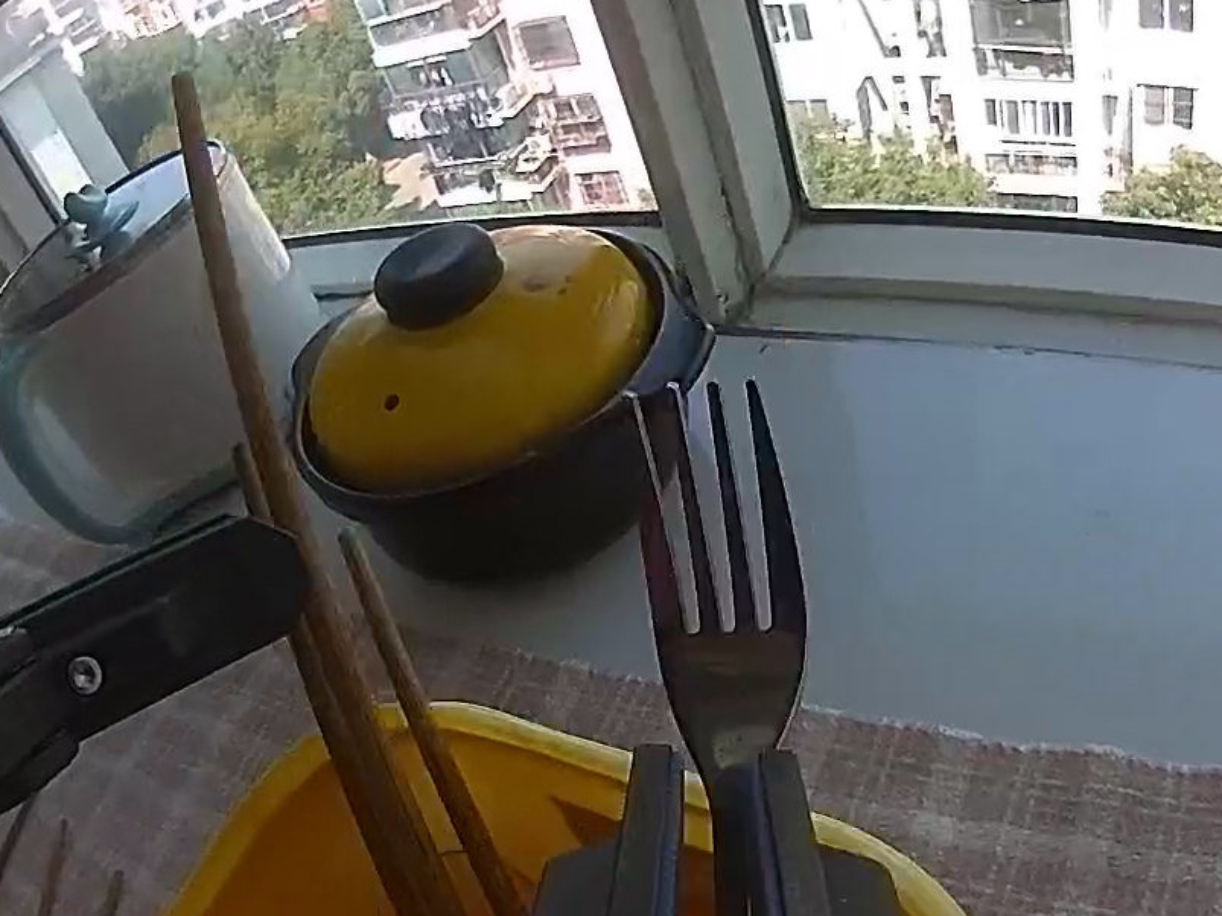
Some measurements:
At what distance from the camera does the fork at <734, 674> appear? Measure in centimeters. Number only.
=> 12.5
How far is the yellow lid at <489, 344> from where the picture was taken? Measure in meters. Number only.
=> 0.327
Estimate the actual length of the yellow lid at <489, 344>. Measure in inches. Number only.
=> 5.6
